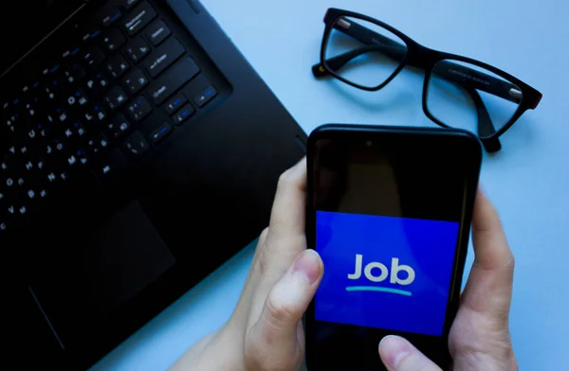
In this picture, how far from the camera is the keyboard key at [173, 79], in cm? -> About 43.8 centimetres from the camera.
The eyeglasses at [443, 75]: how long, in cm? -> 13.5 centimetres.
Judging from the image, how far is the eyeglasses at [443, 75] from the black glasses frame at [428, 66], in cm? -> roughly 1.2 centimetres
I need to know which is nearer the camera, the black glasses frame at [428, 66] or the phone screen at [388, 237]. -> The nearer one is the phone screen.
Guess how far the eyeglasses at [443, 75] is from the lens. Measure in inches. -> Roughly 18.3 inches from the viewpoint.
